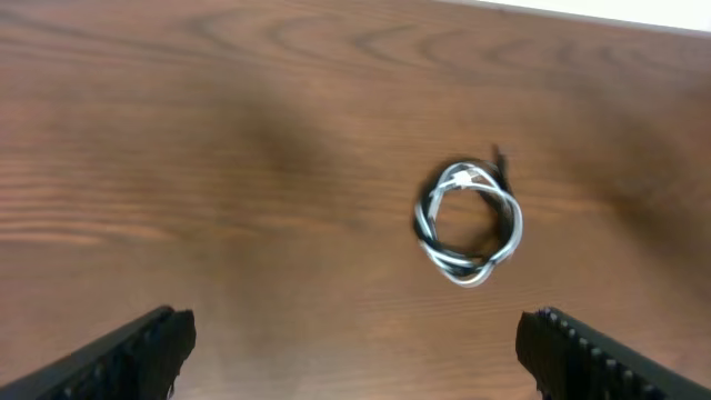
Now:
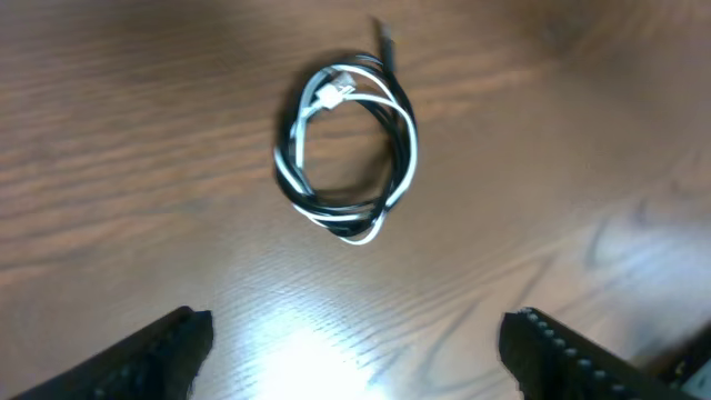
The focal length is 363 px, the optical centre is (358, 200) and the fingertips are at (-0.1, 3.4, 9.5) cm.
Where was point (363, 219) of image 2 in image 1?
[471, 266]
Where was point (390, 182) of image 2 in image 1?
[495, 247]
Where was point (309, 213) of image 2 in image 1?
[432, 251]
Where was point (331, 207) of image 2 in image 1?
[449, 251]
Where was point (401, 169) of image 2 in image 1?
[505, 239]
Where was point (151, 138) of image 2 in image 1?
[342, 175]
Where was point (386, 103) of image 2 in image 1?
[500, 194]
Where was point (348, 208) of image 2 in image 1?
[461, 255]
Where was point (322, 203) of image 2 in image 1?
[442, 248]
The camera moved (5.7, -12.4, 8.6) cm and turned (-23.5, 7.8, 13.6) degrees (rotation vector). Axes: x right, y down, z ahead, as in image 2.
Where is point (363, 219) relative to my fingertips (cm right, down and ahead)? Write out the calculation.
In image 1: (471, 266)
Lens distortion: small
Without the rotation = (471, 266) rotated by (23.5, -7.8, -13.6) degrees = (415, 94)
Shift in y = 94 − 219 = -125 px
Pixels from centre = 94 − 200 = -106 px
Depth = (focal length × move down − pixels from centre × move ahead) / shift = (363 × (-12.4) − (-106) × 8.6) / (-125) = (-4501.2 − (-911.6)) / (-125) = -3589.6 / (-125) = 28.7 cm
Right of the camera = (x − centre x) × depth / focal length = (363 − 358) × 28.7 / 363 = 0.4 cm
Down from the camera = (y − centre y) × depth / focal length = (219 − 200) × 28.7 / 363 = 1.5 cm
From the fingertips = (right, down, depth) − fingertips = (0.4, 1.5, 28.7) − (-0.1, 3.4, 9.5) = (0.5, -1.9, 19.2) cm
Would the fingertips close on that exact spot? no
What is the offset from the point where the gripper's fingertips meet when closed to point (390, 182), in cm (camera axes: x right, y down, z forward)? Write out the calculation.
In image 1: (495, 247)
Lens distortion: small
Without the rotation = (495, 247) rotated by (23.5, -7.8, -13.6) degrees = (435, 69)
Shift in y = 69 − 182 = -113 px
Pixels from centre = 69 − 200 = -131 px
Depth = (focal length × move down − pixels from centre × move ahead) / shift = (363 × (-12.4) − (-131) × 8.6) / (-113) = (-4501.2 − (-1126.6)) / (-113) = -3374.6 / (-113) = 29.9 cm
Right of the camera = (x − centre x) × depth / focal length = (390 − 358) × 29.9 / 363 = 2.6 cm
Down from the camera = (y − centre y) × depth / focal length = (182 − 200) × 29.9 / 363 = -1.5 cm
From the fingertips = (right, down, depth) − fingertips = (2.6, -1.5, 29.9) − (-0.1, 3.4, 9.5) = (2.7, -4.9, 20.4) cm
Would the fingertips close on that exact spot? no
